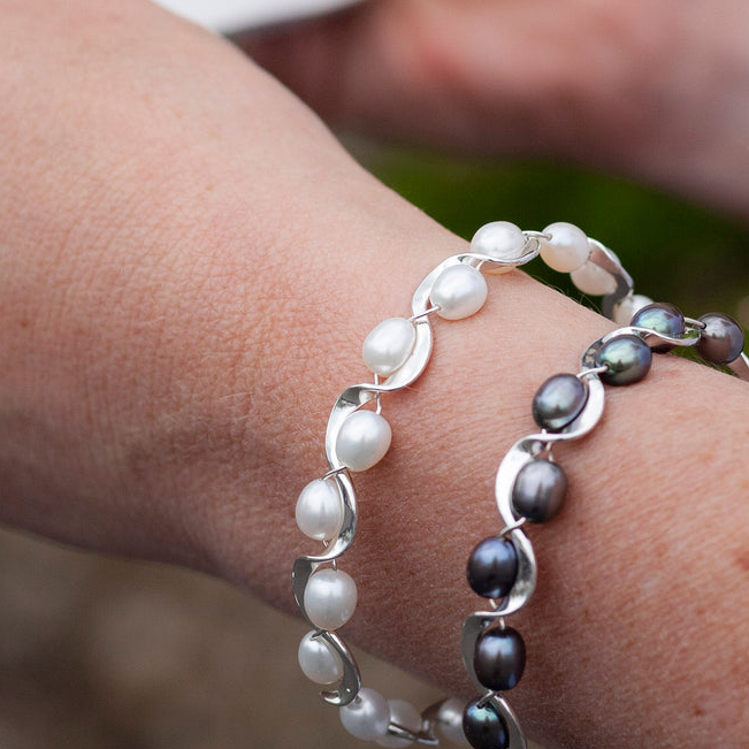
**From the image, estimate how long the white pearl bracelet near (374, 441) really is. (in cm) No need to be exact.**
6

**What's the 3D distance the white pearl bracelet near (374, 441) to the black pearl bracelet near (518, 564)? (in cm) No need to be exact.**
2

